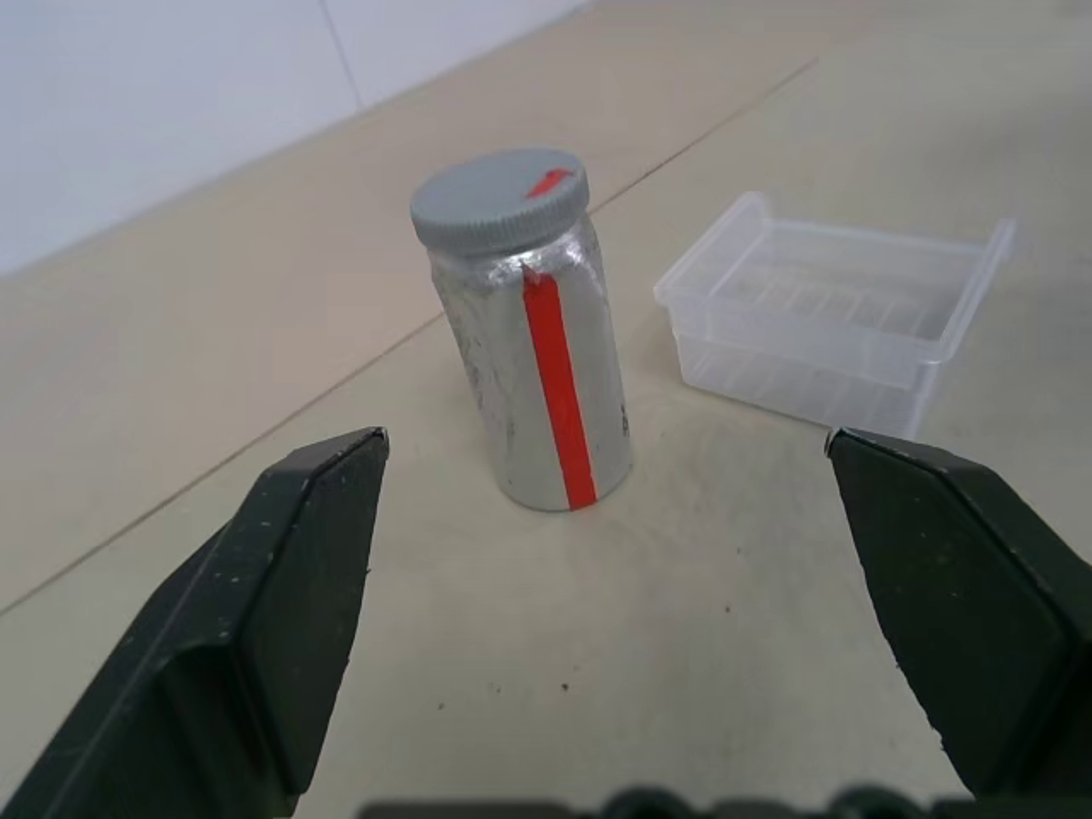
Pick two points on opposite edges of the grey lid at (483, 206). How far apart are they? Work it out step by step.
Physical span ≈ 5.0 cm
Endpoints: (411, 221), (587, 186)
Span in pixels = √((587 − 411)² + (221 − 186)²) = 179 px
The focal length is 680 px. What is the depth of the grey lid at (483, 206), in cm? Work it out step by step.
Depth = focal length × physical span / span in pixels = 680 × 5.0 / 179 = 19.0 cm
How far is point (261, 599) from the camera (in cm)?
6.2
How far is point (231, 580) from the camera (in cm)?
6.2
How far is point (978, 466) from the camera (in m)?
0.078
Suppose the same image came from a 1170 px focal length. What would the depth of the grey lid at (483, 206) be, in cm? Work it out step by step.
Depth = focal length × physical span / span in pixels = 1170 × 5.0 / 179 = 32.7 cm
